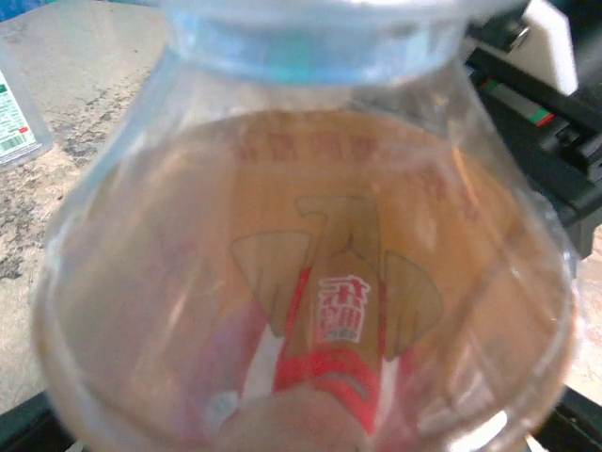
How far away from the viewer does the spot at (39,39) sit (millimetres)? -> 461 mm
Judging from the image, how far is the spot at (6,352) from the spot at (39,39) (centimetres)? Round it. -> 46 cm
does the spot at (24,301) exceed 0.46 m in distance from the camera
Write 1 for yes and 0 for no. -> 0
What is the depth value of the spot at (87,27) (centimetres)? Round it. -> 50 cm
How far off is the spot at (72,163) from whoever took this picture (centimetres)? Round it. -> 28 cm
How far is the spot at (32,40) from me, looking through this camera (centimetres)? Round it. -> 46 cm
